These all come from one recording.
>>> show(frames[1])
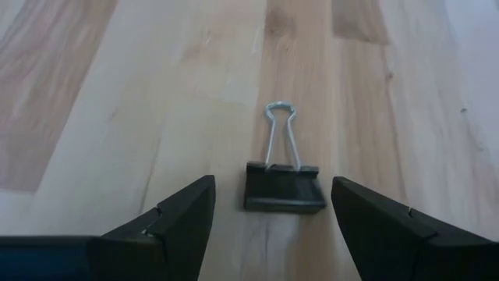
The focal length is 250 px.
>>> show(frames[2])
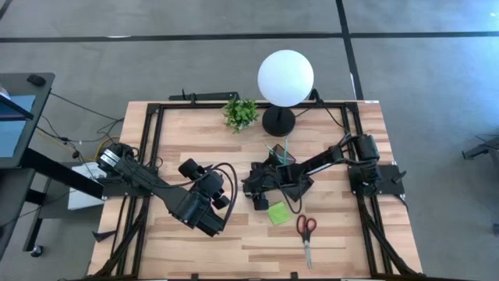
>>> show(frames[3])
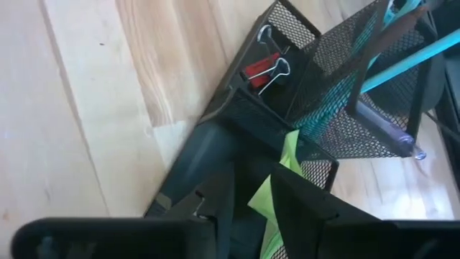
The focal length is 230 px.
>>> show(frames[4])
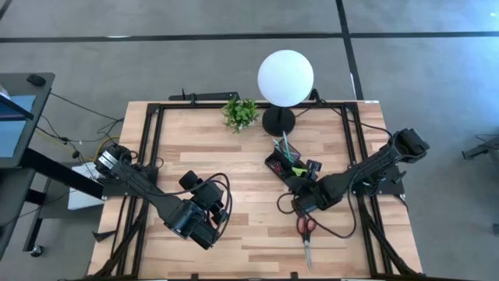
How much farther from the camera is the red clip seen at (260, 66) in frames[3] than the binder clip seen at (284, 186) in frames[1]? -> 3.6 inches
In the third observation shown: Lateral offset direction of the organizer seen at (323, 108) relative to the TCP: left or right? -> Right
